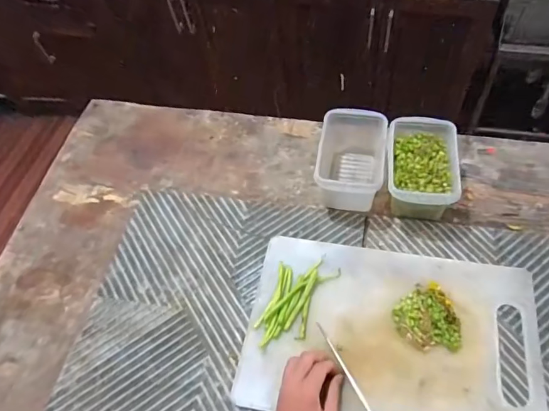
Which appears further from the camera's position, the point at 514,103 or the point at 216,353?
the point at 514,103

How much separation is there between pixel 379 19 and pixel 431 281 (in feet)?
3.29

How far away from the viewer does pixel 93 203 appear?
788 mm

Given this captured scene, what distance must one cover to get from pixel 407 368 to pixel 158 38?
1.39 metres

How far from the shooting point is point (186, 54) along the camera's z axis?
1542 millimetres

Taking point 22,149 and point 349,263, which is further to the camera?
point 22,149

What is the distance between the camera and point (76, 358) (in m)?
0.64

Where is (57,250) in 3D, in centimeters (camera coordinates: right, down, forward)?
(-35.8, 7.4, 74.5)

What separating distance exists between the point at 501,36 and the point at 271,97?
784mm

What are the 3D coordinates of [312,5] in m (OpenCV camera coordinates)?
(0.128, -0.651, 1.349)

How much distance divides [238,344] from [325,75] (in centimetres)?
112.2

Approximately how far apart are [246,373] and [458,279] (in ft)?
1.08

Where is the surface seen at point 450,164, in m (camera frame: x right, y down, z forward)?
(0.275, -0.064, 0.638)

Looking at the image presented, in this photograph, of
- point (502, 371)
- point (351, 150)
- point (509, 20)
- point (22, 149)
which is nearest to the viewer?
point (502, 371)

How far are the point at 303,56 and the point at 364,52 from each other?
0.21 metres

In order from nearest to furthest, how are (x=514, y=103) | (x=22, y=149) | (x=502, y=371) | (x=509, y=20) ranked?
(x=502, y=371) < (x=509, y=20) < (x=514, y=103) < (x=22, y=149)

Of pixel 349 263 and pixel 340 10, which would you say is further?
pixel 340 10

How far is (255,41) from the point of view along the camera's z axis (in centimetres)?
144.6

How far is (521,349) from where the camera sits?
55.4 cm

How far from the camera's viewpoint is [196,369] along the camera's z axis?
1.994ft

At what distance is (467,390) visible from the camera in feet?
1.77

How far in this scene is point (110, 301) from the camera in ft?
2.22

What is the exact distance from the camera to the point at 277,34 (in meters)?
1.43
